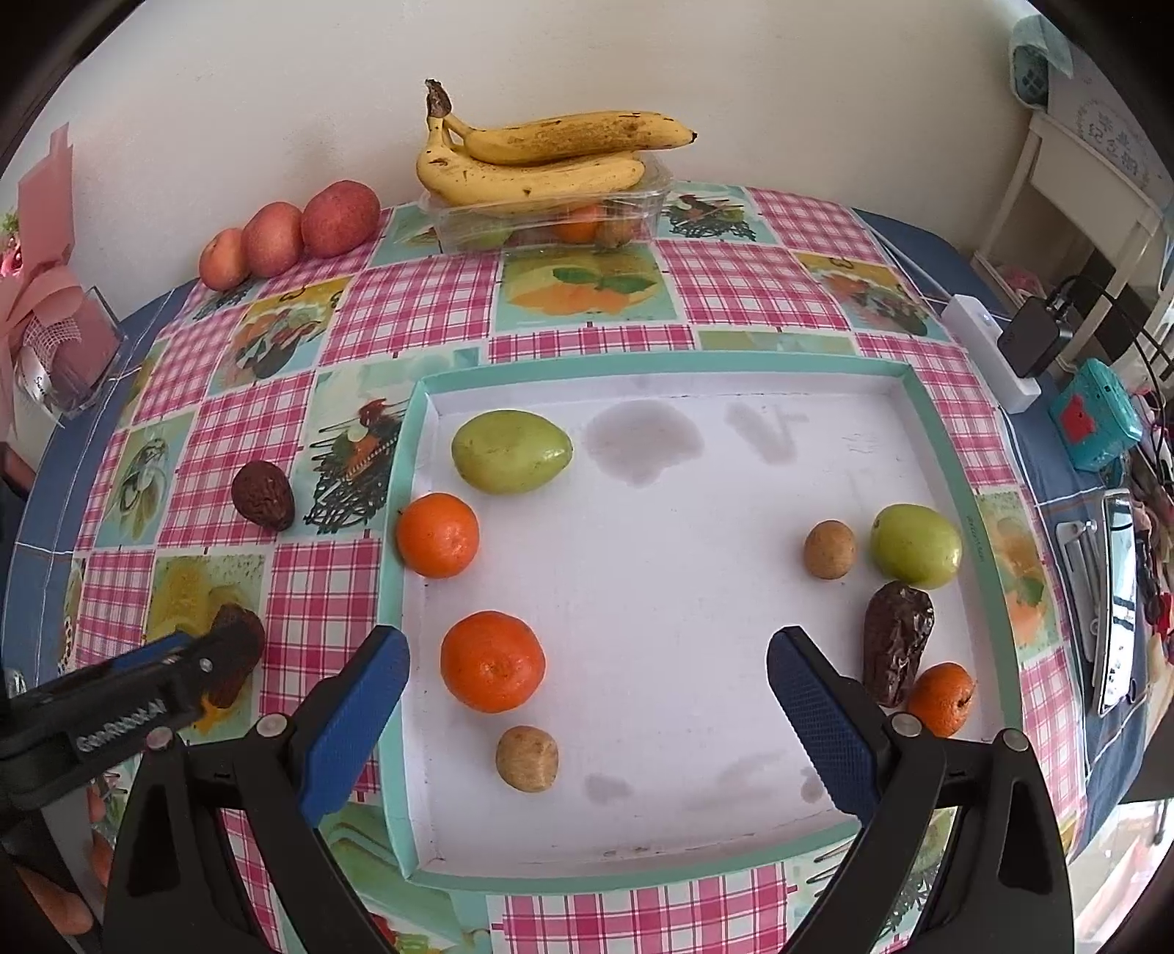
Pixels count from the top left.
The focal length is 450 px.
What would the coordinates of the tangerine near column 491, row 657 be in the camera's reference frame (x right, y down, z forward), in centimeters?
-3.2, 5.3, 14.7
